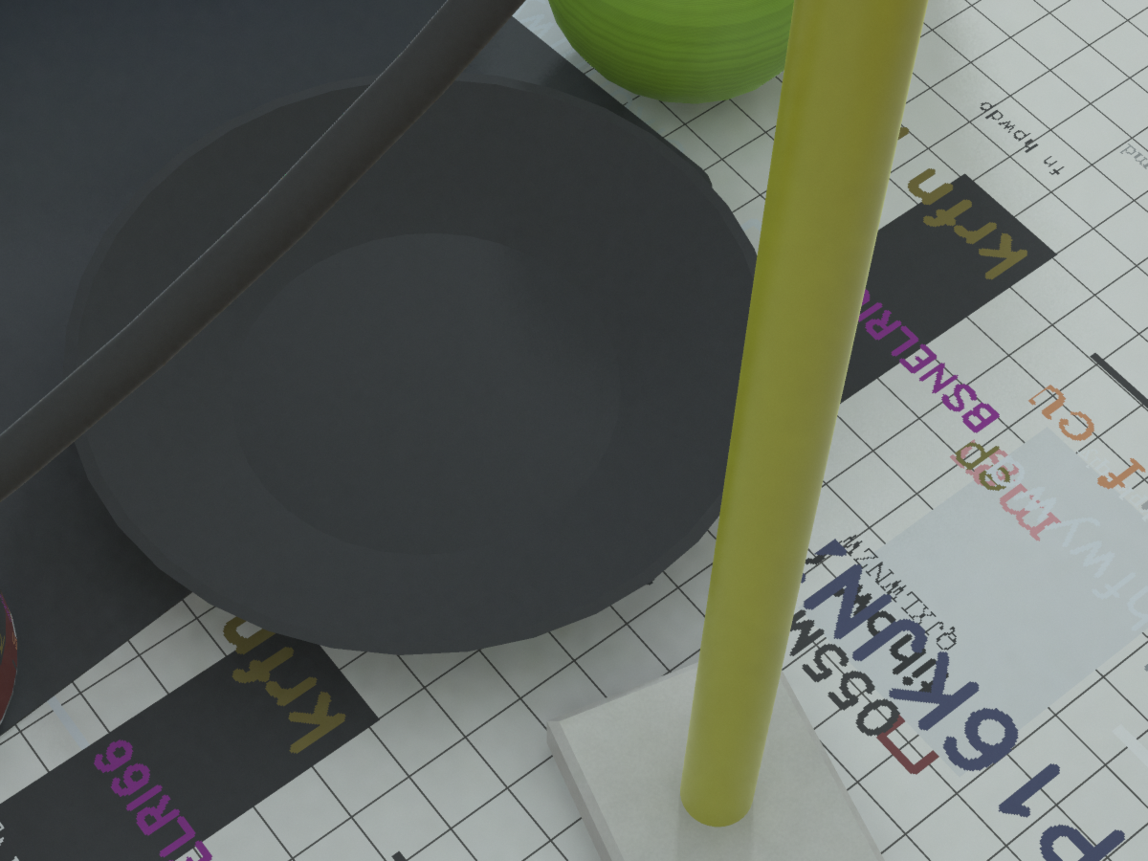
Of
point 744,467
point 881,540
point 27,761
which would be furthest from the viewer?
point 881,540

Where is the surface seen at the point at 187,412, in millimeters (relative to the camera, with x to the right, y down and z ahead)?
(-92, -4, 502)

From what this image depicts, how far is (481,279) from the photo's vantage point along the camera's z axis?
1.744 ft

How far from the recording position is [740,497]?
335mm

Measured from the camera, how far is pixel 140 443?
488 millimetres

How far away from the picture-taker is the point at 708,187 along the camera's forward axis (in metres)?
0.522

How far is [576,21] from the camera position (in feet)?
1.760

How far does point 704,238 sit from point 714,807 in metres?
0.151

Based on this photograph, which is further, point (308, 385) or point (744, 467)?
point (308, 385)

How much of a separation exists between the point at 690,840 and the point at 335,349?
15.6 cm

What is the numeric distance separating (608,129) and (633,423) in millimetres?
79

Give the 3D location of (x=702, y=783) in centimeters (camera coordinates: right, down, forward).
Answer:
(2.6, 7.1, 42.6)

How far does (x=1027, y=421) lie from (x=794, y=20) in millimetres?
283

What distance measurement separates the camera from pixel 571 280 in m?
0.531

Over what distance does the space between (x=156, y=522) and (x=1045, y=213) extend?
0.801ft

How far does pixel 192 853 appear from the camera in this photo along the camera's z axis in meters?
0.452

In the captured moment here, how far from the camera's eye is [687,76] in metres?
0.533

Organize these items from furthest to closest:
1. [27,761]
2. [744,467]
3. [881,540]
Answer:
1. [881,540]
2. [27,761]
3. [744,467]

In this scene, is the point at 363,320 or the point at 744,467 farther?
the point at 363,320

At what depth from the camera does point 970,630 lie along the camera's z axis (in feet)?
1.590

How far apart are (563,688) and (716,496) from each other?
55 mm

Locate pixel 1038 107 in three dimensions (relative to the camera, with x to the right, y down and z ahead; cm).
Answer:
(12.6, -8.8, 57.2)

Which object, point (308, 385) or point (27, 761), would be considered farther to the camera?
point (308, 385)
